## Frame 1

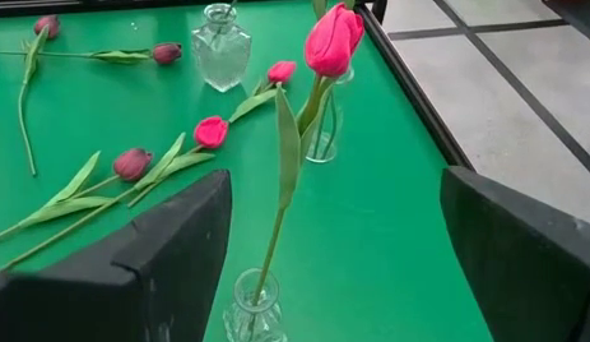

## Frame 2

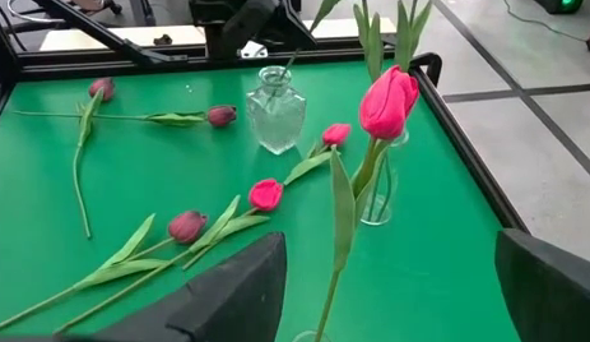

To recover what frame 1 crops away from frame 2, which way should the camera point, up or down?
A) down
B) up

B

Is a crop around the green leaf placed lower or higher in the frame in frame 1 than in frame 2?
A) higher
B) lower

A

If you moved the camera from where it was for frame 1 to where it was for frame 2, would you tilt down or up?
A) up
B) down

A

